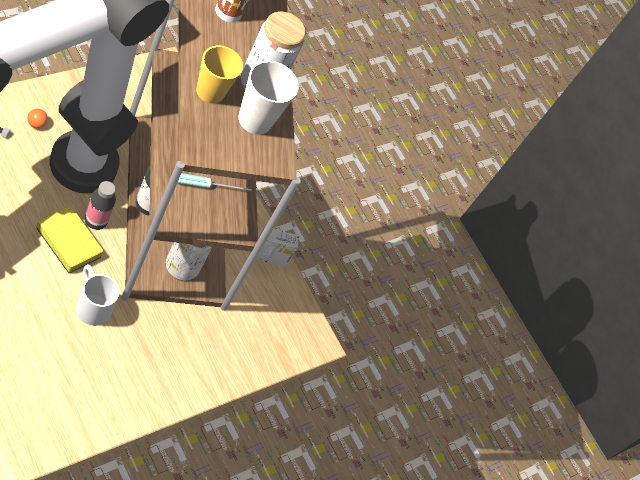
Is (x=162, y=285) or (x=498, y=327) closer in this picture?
(x=162, y=285)

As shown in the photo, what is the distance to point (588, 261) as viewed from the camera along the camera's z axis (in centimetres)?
337.0

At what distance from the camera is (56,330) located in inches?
87.43

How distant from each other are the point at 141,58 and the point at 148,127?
0.629 feet

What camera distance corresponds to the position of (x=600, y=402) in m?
3.494

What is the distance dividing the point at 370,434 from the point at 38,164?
4.456 feet

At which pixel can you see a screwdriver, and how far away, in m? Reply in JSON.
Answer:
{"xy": [201, 181], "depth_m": 2.171}

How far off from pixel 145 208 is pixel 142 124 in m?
0.215

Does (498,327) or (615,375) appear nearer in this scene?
(615,375)

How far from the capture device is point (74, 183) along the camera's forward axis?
7.716ft

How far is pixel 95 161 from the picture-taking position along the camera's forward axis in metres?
2.340

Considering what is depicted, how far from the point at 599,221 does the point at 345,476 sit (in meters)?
0.969

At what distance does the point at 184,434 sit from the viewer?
124.30 inches

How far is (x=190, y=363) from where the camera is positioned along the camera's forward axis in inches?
89.58

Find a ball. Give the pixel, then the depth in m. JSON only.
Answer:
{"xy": [37, 118], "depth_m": 2.392}

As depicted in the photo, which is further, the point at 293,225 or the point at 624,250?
the point at 293,225

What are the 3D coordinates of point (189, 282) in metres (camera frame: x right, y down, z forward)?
(-0.251, 0.082, 2.340)

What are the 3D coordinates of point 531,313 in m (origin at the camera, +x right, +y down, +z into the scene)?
(0.634, 0.220, 3.644)

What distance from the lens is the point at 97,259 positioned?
2318 mm
